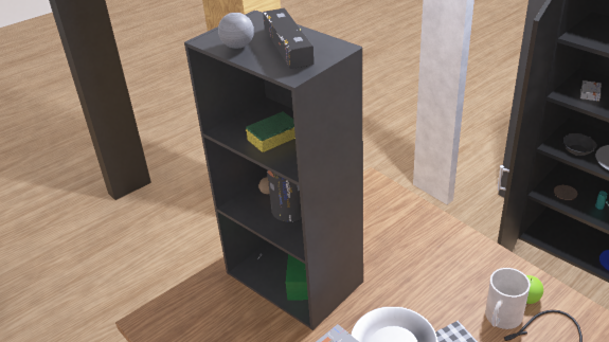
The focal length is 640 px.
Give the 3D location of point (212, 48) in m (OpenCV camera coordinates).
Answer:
(-0.176, -0.235, 1.240)

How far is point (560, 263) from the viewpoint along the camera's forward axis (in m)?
2.66

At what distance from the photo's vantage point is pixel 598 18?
90.81 inches

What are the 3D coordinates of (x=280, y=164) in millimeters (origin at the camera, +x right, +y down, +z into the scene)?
(-48, -13, 1287)

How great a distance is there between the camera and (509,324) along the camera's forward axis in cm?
144.8

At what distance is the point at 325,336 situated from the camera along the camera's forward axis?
114.0 centimetres

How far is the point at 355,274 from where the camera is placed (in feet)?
5.09

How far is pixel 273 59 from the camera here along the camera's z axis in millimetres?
1190

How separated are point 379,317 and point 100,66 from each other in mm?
1847

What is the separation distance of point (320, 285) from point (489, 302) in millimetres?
390

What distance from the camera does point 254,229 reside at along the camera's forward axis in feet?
4.78

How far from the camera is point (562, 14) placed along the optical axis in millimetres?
2140

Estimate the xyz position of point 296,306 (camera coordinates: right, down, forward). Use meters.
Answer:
(-0.019, 0.323, 1.545)

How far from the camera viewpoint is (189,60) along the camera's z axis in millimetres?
1286
